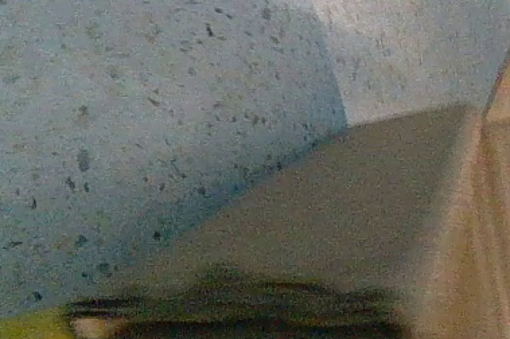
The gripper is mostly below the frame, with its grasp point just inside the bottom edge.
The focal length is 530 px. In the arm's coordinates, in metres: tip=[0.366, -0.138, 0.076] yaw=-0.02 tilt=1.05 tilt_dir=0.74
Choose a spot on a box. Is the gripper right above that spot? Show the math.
Box: at (425, 221)
Spot straight below the gripper: (114, 302)
Offset right in the image ≈ 0.016 m
Offset up in the image ≈ 0.020 m
Image right, in the arm's axes = (cos(yaw), sin(yaw)) = (cos(-0.02), sin(-0.02)) = (1.000, -0.020)
Image up, in the arm's axes = (-sin(yaw), cos(yaw)) = (0.020, 1.000)
Move = offset right × image right + offset up × image up = 0.016 × (1.000, -0.020) + 0.020 × (0.020, 1.000) = (0.016, 0.020) m
New position = tip + move = (0.366, -0.138) + (0.016, 0.020) = (0.382, -0.118) m
Distance to move = √(0.016² + 0.020²) = 0.026 m
Lined up (within 0.02 m)? 0.026 ≥ 0.02, so no
